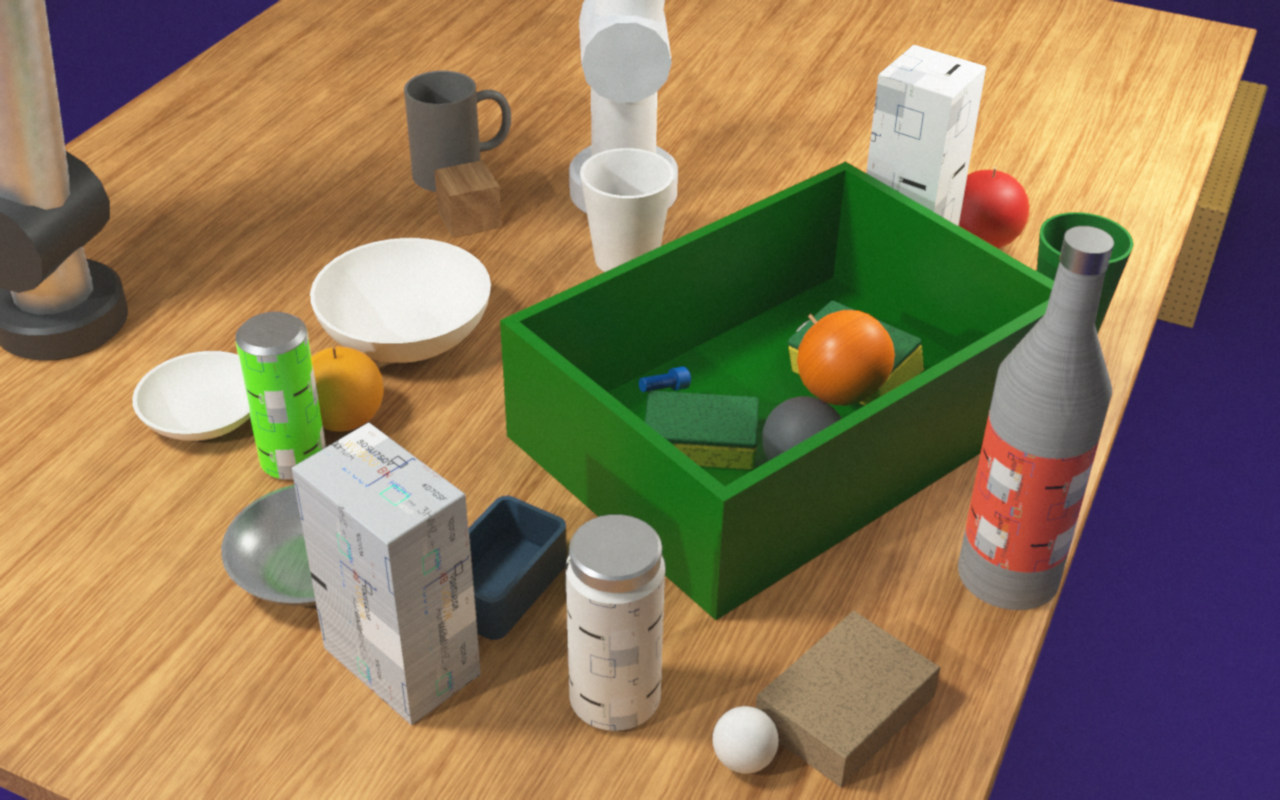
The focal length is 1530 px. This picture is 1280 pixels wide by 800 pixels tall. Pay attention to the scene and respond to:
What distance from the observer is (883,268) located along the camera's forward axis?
1.379m

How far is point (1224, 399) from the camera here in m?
2.436

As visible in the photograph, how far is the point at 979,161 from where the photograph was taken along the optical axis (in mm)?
1609

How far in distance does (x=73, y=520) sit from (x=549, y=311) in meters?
0.402

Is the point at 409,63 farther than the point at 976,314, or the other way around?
the point at 409,63

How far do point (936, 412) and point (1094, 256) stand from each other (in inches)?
9.71

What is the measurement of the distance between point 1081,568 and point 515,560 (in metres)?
1.229

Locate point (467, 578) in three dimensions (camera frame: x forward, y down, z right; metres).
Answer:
(1.005, 0.117, -0.113)

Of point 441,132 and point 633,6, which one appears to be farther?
point 441,132

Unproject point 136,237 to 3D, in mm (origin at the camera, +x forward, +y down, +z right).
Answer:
(1481, -157, -487)

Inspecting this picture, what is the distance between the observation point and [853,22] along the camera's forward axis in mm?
1852

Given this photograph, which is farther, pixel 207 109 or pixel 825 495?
pixel 207 109

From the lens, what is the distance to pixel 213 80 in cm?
172.2

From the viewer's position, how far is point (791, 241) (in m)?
1.367

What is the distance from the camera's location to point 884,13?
73.68 inches

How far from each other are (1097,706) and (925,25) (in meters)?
0.885

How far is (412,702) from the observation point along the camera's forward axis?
102.5 centimetres
